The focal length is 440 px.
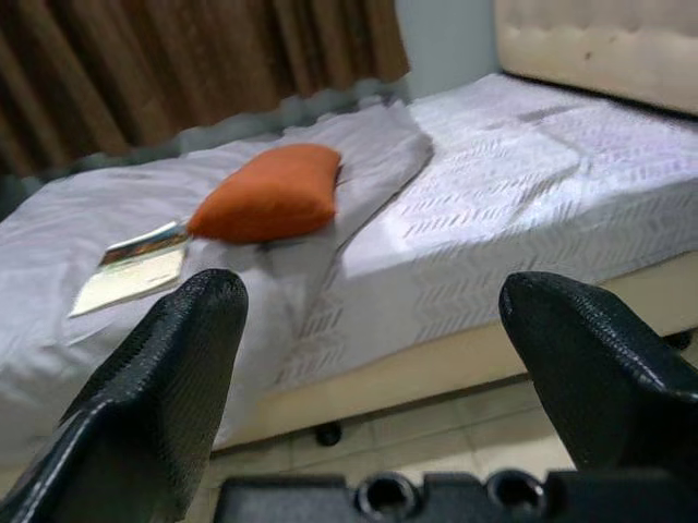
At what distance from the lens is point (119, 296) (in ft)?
2.543

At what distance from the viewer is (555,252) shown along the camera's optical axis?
2.431ft

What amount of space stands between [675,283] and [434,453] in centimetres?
56.0

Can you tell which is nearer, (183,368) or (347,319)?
(183,368)

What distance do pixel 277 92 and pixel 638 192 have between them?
1041mm

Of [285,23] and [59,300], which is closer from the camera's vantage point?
[59,300]

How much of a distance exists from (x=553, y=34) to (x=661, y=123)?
1.419ft

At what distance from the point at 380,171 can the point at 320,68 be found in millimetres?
643

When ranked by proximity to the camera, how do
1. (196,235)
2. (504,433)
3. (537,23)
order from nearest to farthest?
(196,235) → (504,433) → (537,23)

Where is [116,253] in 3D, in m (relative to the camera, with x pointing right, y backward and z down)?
(-0.494, -0.938, -0.013)

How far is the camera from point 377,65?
4.512 ft

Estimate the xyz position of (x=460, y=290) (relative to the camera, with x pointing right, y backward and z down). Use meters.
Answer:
(0.191, -0.754, 0.053)

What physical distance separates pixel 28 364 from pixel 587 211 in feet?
3.091

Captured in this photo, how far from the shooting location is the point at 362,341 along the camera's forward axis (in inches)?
30.60

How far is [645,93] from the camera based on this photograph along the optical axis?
2.943 ft

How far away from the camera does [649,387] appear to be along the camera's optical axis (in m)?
0.061

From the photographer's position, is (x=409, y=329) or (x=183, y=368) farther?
(x=409, y=329)

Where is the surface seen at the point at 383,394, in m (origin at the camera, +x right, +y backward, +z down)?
(0.067, -0.859, 0.263)

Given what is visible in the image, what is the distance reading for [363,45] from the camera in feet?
4.535

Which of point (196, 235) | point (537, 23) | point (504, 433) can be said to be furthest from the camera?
point (537, 23)

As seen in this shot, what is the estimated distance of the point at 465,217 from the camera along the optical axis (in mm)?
765

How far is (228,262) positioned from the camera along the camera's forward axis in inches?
28.08

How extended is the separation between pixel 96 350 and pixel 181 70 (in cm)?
97.1
